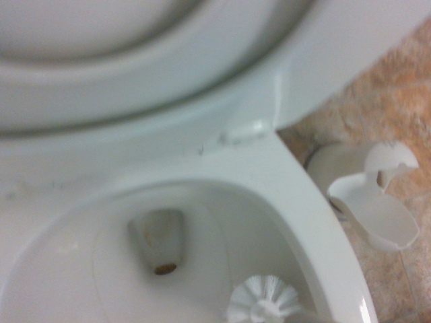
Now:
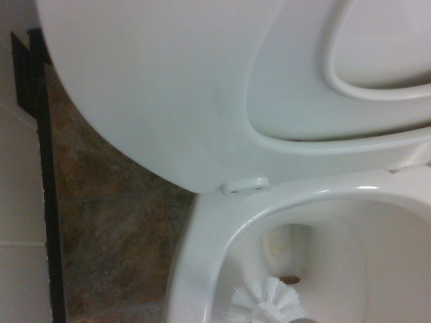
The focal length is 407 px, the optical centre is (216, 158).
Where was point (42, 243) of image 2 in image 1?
out of view
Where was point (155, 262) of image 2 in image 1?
hidden
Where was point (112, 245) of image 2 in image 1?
out of view
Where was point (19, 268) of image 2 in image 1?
out of view
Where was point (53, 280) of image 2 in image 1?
out of view
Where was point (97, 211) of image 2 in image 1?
out of view
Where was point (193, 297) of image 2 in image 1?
out of view
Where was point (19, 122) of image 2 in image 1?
out of view
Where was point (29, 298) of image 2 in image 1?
out of view
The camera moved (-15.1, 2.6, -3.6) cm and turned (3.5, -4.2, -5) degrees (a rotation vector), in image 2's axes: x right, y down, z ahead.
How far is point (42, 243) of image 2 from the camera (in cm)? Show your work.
In image 1: out of view, so can't triangulate
Depth ≈ 69.1 cm
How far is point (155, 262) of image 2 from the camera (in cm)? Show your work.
In image 1: hidden, so can't triangulate
Depth ≈ 73.0 cm
